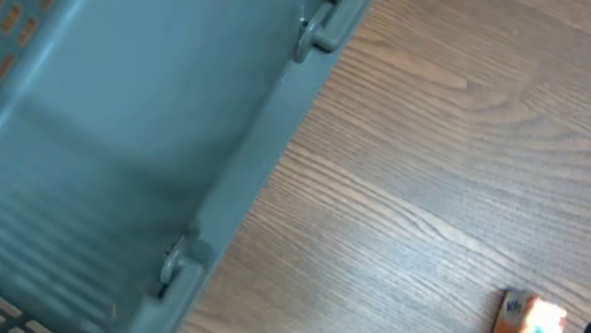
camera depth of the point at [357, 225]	456 mm
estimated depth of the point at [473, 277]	449 mm
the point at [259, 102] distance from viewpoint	455 mm
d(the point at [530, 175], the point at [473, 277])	101 mm
